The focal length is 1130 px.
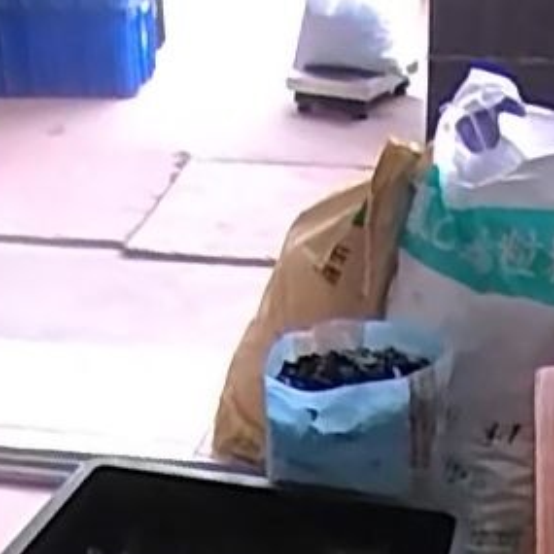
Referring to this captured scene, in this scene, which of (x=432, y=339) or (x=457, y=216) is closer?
(x=432, y=339)

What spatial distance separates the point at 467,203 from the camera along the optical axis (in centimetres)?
134.7

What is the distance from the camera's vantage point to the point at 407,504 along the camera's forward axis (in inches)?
44.69

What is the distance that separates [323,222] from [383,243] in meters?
0.117

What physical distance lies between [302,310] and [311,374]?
332 millimetres

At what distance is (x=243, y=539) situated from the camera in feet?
3.805

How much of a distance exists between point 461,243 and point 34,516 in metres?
0.823

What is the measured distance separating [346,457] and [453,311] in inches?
9.77

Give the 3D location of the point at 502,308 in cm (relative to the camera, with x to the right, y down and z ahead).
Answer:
(25.4, 3.5, 126.1)

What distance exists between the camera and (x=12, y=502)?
5.770 ft

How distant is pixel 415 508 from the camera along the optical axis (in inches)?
44.41

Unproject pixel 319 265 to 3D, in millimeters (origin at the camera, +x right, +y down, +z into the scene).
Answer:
(57, -15, 1493)

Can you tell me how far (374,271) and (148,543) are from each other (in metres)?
0.462

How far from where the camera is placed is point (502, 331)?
49.29 inches

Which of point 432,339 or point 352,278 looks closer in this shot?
point 432,339

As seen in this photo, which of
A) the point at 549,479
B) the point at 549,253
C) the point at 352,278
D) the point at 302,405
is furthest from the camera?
the point at 352,278

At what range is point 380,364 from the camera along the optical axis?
117.7 cm

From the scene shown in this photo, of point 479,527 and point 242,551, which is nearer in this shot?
point 242,551

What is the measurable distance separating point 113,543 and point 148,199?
1860mm

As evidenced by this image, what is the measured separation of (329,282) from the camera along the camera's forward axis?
4.834ft

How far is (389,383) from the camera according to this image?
3.739 ft

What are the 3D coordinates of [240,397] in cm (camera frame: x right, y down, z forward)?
(-5.4, 18.1, 172.2)

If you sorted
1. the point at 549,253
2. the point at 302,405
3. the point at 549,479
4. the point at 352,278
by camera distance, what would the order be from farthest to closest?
the point at 352,278 → the point at 549,253 → the point at 302,405 → the point at 549,479
